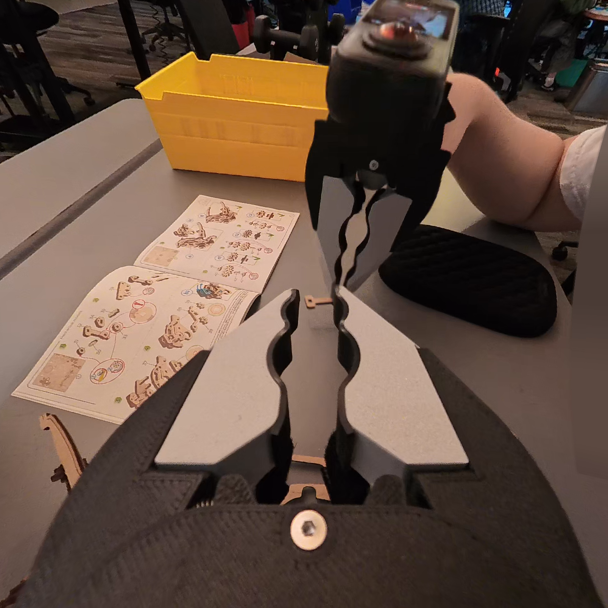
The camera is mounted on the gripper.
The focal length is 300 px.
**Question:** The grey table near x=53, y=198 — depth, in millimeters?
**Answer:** 413 millimeters

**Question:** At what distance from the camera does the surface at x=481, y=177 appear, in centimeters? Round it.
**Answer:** 32 centimeters

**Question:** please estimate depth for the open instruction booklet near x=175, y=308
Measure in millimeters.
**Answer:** 277 millimeters

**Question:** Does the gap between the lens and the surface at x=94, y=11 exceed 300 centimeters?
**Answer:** yes

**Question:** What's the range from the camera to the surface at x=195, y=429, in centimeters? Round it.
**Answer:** 7 centimeters

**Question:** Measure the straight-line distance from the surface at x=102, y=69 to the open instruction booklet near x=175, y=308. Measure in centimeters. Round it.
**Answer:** 412 centimeters

